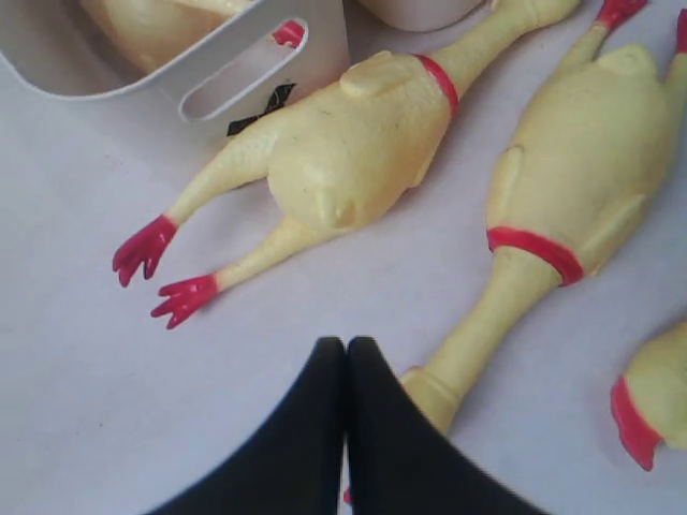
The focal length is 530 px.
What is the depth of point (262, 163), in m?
0.309
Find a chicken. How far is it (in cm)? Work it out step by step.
Pixel: (337, 155)
Opposite edges: (320, 89), (388, 210)
Size in pixels = √((388 − 320)² + (210 − 89)²) = 139 px
Actual size ≈ 8.0 cm
Distance = focal length × actual size ÷ size in pixels = 530 × 8.0 ÷ 139 = 30.5 cm
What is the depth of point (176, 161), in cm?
31.6
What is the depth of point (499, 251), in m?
0.290
